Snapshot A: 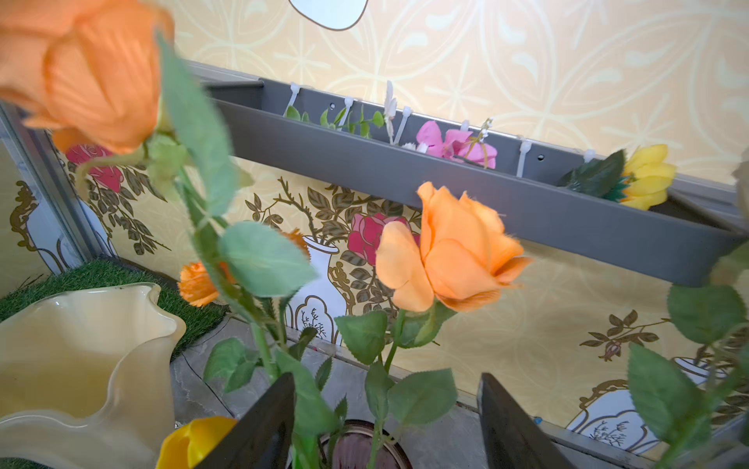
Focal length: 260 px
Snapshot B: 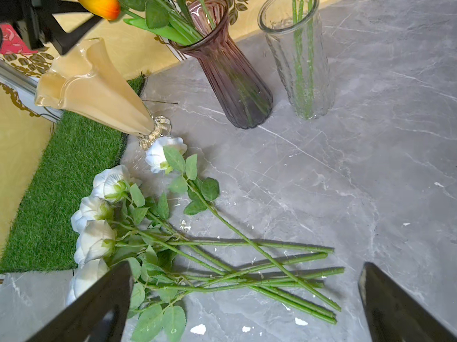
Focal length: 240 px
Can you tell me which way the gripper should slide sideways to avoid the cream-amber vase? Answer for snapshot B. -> right
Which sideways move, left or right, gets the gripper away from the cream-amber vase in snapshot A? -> right
